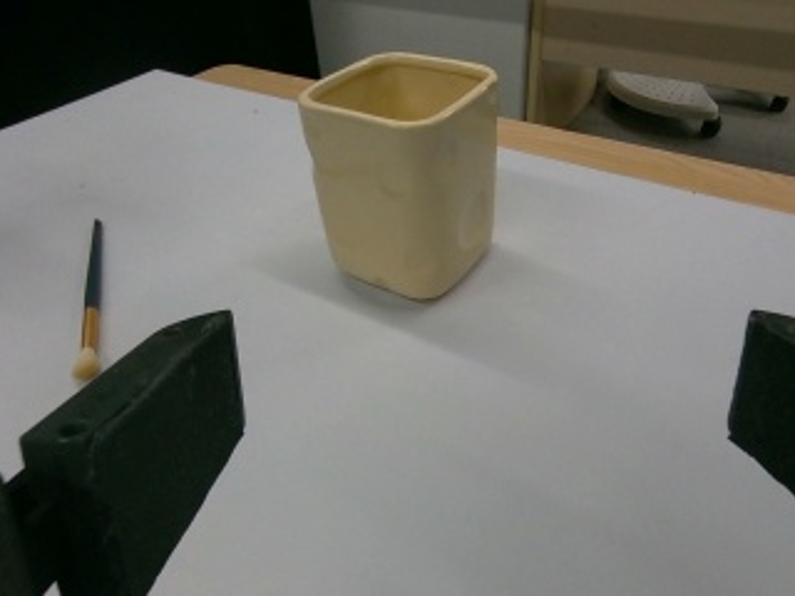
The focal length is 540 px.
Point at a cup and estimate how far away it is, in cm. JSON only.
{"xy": [401, 170], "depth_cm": 24.4}
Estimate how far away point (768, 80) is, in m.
1.199
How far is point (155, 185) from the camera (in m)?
0.424
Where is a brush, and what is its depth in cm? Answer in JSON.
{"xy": [90, 299], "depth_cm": 31.5}
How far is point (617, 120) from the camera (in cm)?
180.5
